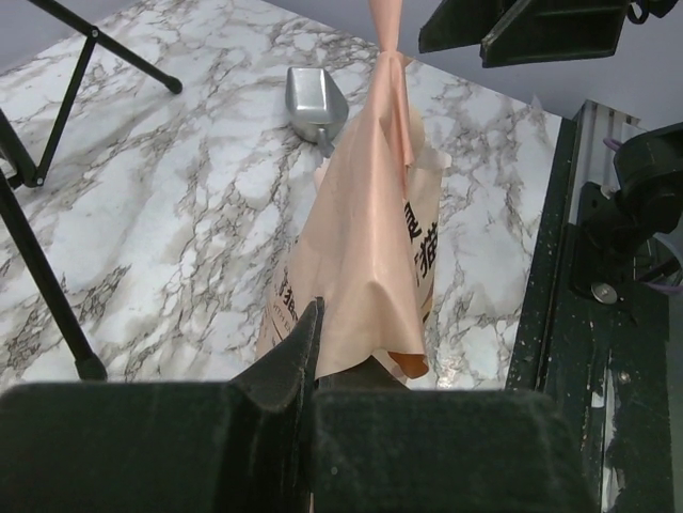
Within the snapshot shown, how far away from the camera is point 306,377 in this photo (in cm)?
8.4

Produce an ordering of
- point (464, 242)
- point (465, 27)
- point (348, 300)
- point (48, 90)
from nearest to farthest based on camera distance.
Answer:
point (348, 300), point (465, 27), point (464, 242), point (48, 90)

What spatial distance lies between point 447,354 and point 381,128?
0.33 metres

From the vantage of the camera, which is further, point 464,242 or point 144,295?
point 464,242

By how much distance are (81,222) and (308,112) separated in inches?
11.28

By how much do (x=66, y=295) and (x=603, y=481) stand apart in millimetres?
506

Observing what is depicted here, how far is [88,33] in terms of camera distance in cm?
40.1

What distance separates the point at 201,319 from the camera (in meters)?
0.39

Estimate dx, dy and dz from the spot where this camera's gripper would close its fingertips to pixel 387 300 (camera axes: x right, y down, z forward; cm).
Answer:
(1.6, -1.0, -6.0)

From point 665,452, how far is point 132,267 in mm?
530

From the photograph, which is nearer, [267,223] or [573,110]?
[267,223]

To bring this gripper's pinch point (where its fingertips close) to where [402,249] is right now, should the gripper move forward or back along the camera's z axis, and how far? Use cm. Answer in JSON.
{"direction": "back", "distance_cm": 5.1}

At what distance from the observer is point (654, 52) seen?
2.016ft

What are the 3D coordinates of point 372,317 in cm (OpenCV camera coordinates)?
(0.6, 1.2, 9.1)

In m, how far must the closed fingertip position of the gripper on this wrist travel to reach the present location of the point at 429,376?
0.27

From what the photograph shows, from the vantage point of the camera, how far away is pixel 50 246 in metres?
0.41

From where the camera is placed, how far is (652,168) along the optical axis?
408 mm

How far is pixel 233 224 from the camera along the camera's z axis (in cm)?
45.4

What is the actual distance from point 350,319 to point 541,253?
0.47 metres

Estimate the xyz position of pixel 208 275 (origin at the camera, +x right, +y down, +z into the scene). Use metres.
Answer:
(-0.135, 0.013, 0.415)

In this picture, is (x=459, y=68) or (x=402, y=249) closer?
(x=402, y=249)

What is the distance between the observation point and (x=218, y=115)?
0.55 metres

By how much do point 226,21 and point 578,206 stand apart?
61.6cm

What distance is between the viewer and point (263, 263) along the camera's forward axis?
0.43 metres

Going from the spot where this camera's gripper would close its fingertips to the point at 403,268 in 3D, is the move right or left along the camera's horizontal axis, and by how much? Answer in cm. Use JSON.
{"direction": "right", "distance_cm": 2.0}

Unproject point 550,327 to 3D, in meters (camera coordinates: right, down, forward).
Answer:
(0.220, 0.070, 0.445)

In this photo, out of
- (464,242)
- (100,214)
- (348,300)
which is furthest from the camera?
(464,242)
